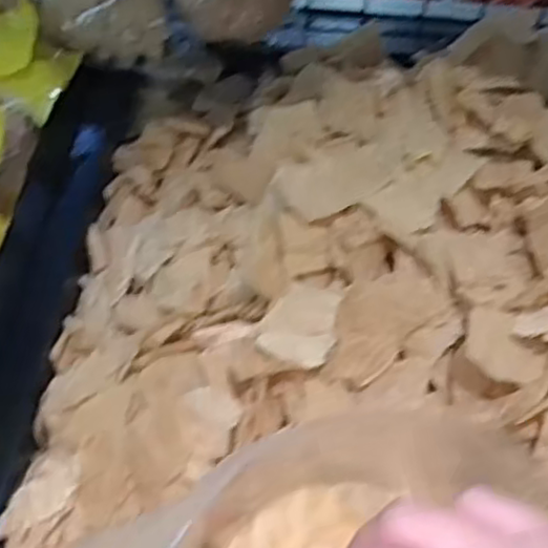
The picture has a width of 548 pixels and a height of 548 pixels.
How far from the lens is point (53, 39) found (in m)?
0.698

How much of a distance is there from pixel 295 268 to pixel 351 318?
0.188 feet

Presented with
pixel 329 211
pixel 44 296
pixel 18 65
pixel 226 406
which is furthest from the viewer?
pixel 18 65

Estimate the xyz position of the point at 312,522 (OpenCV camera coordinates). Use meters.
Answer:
(0.015, 0.100, 0.286)

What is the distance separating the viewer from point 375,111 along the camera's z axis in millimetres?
550

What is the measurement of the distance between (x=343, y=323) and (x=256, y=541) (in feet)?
0.692

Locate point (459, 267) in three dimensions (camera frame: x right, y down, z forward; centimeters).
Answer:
(12.0, -0.4, 46.4)

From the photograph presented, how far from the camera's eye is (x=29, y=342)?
0.545m

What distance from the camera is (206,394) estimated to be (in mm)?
465

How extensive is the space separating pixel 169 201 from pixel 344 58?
24.0 cm

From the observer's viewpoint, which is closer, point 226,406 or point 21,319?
point 226,406

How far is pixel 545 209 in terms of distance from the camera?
0.484 meters

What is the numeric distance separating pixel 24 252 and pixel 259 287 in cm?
21.5

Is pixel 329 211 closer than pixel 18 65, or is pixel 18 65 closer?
pixel 329 211

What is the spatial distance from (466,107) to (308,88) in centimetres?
15.2

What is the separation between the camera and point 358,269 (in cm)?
49.6

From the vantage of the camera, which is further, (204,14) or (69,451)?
(204,14)

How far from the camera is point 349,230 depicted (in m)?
0.497

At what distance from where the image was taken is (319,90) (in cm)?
64.2

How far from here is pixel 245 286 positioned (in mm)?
522

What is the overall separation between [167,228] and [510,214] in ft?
0.897

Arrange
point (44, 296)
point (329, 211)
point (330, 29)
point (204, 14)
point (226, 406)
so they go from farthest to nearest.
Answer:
point (330, 29), point (204, 14), point (44, 296), point (329, 211), point (226, 406)

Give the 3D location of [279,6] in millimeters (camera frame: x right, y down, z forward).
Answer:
(6, -269, 722)
